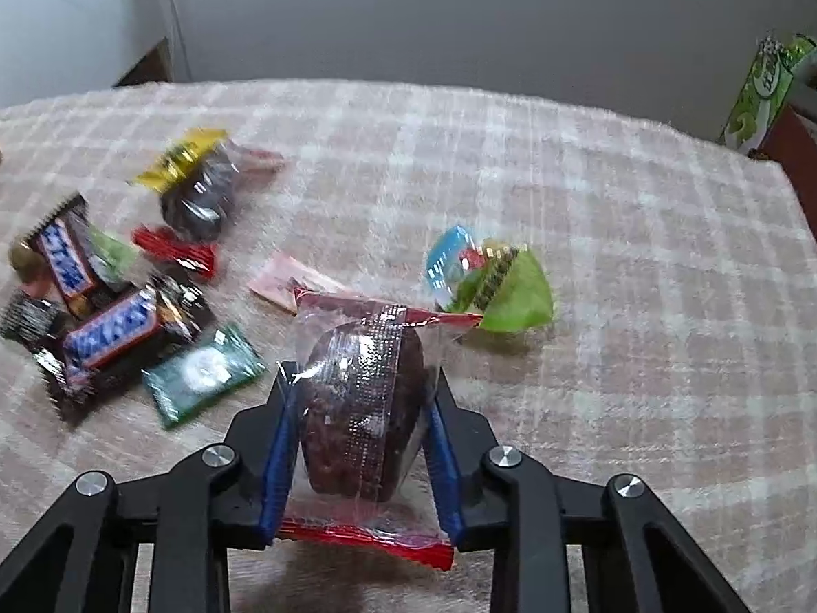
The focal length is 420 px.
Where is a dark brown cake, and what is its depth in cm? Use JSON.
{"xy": [346, 381], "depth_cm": 9.6}
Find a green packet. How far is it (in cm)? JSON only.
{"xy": [220, 362], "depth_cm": 15.1}
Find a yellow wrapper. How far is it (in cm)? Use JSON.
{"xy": [178, 161], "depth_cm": 16.8}
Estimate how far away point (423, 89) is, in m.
0.253
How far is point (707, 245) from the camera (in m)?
0.168
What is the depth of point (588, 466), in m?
0.120
